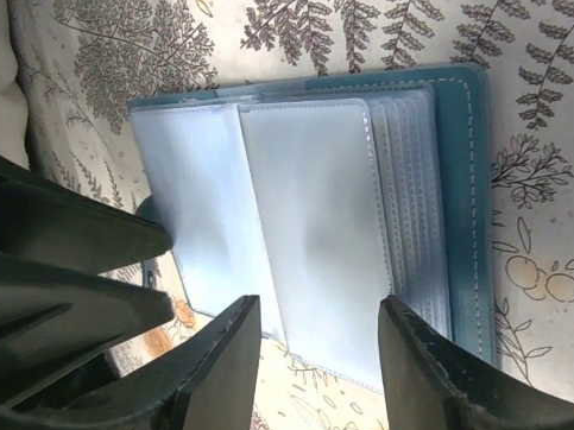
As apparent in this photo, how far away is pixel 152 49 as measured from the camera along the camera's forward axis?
221mm

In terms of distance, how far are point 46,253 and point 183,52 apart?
0.10m

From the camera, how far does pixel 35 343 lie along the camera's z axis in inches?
7.18

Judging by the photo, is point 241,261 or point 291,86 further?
point 241,261

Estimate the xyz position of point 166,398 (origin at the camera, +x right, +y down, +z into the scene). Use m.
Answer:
(-0.017, 0.027, 0.075)

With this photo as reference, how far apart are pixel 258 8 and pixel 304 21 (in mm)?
21

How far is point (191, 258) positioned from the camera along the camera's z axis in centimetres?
23.9

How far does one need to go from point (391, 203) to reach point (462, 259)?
0.081 feet

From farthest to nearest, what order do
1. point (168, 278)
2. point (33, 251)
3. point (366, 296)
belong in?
1. point (168, 278)
2. point (33, 251)
3. point (366, 296)

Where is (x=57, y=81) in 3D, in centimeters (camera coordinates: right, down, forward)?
(-12.7, -7.4, 29.9)

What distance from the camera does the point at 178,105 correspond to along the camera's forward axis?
0.692 ft

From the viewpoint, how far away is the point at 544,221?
0.403ft

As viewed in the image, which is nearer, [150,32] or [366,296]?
[366,296]

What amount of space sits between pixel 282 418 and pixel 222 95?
156 mm

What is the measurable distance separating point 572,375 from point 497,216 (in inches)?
1.88

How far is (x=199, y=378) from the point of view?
0.08m

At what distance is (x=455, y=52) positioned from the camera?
12.6 centimetres

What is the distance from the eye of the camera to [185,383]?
0.08 m

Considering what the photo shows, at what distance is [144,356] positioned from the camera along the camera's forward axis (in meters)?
0.36

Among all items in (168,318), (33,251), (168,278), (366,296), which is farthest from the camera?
(168,278)

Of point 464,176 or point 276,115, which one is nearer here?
point 464,176

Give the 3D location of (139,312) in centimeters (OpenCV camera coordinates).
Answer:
(-5.3, 3.6, 18.7)

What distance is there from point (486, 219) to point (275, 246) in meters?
0.08
